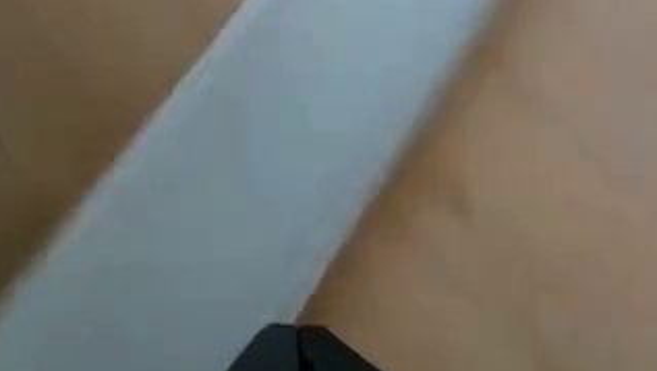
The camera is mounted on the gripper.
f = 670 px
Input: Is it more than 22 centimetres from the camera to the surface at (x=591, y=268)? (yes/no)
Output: no
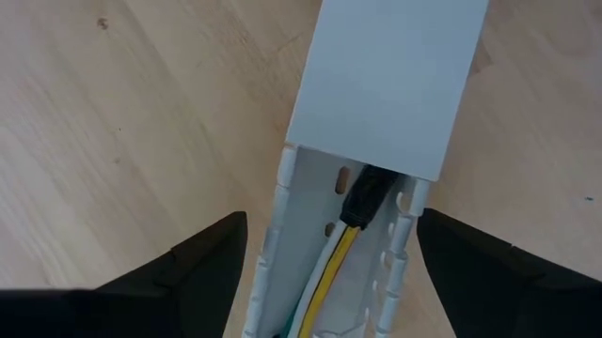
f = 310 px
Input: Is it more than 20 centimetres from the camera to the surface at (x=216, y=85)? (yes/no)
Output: no
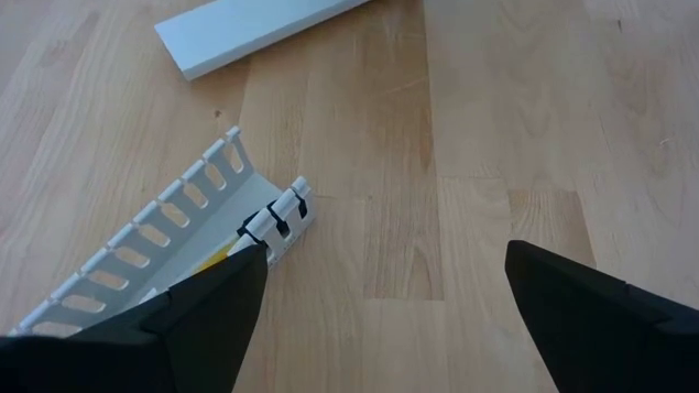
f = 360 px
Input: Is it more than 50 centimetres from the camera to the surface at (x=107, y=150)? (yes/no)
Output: no
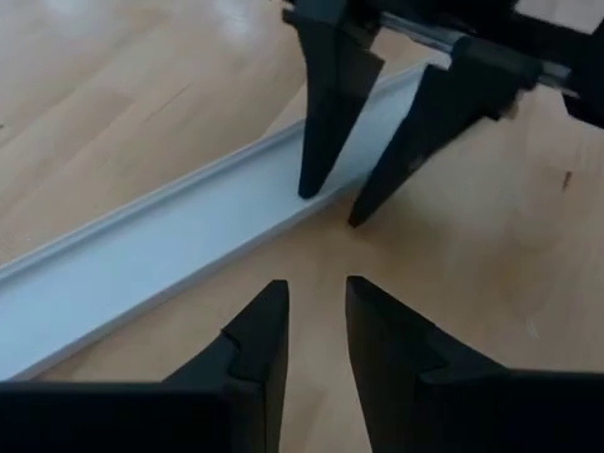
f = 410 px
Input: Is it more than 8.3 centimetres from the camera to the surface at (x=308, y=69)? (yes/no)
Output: yes
